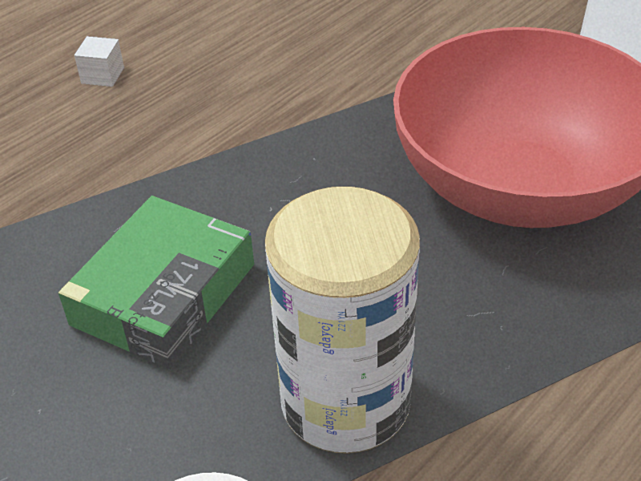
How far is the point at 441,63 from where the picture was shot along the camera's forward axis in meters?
0.63

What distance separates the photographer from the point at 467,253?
0.57m

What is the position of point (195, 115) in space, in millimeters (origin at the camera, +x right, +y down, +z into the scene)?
(-87, -87, 676)

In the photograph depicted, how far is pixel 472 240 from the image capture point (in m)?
0.58

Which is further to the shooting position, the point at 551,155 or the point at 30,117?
the point at 30,117

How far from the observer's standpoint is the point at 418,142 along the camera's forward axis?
1.999 feet

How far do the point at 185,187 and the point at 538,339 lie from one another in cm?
24.2

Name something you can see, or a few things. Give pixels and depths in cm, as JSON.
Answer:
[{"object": "can", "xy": [344, 315], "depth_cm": 40.1}, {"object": "bowl", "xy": [524, 124], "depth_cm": 64.5}]

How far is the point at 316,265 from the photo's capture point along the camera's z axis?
40.0 cm

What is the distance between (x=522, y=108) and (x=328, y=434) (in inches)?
11.35

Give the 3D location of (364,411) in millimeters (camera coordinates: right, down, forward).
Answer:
(21, 79, 451)

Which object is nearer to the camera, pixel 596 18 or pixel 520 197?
pixel 520 197

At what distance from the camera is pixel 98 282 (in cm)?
52.6

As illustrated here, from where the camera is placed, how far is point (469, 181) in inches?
20.82

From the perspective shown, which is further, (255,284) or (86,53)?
(86,53)

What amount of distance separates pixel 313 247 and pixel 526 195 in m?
0.16

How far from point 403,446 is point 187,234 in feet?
0.56

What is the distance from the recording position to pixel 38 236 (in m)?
0.59
